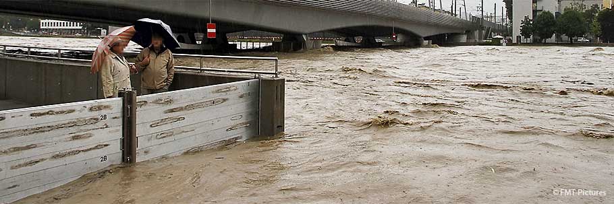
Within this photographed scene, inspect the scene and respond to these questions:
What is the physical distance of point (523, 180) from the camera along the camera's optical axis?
7.09 metres

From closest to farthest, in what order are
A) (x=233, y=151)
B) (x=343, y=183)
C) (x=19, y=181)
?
(x=19, y=181), (x=343, y=183), (x=233, y=151)

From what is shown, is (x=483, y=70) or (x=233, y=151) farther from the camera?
(x=483, y=70)

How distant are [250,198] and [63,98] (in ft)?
28.0

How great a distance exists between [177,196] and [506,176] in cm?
378

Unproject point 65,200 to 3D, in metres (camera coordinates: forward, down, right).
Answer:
(6.02, 0.96, -2.34)

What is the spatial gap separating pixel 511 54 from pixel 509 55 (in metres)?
1.33

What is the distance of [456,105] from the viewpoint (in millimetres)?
14867

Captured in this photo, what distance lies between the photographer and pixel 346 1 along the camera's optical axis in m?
53.4

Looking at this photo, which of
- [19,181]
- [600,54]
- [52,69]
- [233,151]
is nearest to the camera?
[19,181]

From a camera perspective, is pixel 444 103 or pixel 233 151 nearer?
pixel 233 151

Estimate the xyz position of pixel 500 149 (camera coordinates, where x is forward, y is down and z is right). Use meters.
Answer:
(9.11, 0.69, 2.85)

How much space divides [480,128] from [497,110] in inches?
120

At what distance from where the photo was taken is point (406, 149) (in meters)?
9.08

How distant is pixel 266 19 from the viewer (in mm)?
43875

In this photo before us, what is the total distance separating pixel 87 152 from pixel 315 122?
5.91m

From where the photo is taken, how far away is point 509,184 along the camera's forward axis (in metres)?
6.92

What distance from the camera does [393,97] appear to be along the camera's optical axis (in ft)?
54.4

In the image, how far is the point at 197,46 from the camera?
2120 inches

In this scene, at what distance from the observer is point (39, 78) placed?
47.6 feet

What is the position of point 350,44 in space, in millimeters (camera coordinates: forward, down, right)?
(77625, -7177, 5446)

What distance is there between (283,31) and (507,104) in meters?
34.9

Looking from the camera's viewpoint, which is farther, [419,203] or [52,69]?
[52,69]
